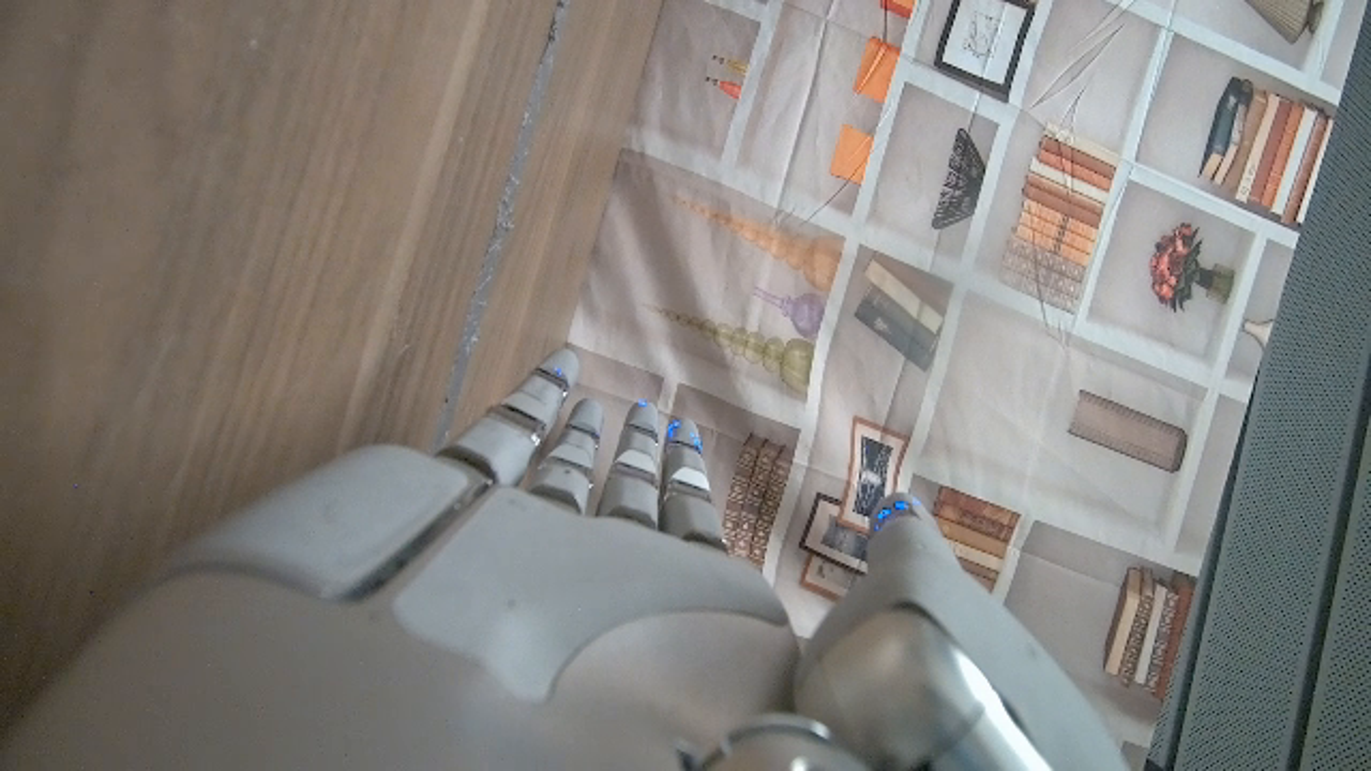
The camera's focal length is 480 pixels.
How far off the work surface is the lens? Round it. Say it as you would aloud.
ten centimetres
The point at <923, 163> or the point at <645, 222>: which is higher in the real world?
the point at <923, 163>
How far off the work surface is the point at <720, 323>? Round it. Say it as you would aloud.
sixteen centimetres
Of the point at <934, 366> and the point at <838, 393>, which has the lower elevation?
the point at <838, 393>
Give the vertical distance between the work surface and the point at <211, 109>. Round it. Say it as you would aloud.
zero centimetres
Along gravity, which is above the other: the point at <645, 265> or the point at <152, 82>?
the point at <645, 265>
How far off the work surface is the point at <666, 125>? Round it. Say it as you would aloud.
four centimetres
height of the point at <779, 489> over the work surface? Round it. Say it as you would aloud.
twenty-seven centimetres
